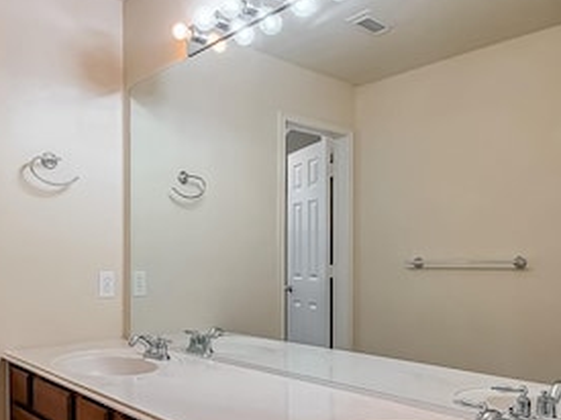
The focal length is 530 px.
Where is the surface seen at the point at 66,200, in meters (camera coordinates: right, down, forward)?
(-1.00, -0.04, 2.37)

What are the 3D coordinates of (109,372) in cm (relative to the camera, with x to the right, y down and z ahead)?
(-73, 68, 216)

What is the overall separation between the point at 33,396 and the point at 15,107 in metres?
1.22

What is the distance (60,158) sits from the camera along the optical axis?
7.75ft

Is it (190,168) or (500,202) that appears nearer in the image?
(500,202)

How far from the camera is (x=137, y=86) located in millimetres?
2532

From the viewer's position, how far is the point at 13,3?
2.26m

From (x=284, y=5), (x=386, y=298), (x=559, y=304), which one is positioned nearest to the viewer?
(x=559, y=304)

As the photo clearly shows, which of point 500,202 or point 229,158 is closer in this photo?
point 500,202

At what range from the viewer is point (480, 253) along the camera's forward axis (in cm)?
143

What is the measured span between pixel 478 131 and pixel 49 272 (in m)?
1.84

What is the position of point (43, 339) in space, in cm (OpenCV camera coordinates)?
(-107, 58, 228)

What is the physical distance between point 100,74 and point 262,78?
93cm

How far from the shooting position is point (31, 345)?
2.24m

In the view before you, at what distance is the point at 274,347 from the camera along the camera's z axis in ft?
6.35

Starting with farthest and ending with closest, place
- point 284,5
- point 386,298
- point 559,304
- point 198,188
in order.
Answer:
point 198,188 > point 284,5 > point 386,298 > point 559,304

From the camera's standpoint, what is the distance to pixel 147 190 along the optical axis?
2.49 meters

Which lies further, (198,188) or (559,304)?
(198,188)

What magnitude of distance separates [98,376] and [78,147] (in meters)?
1.12

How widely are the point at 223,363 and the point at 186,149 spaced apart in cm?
95

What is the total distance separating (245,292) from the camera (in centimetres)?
208

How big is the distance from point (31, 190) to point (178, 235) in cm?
68

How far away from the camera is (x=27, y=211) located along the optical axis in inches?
88.6
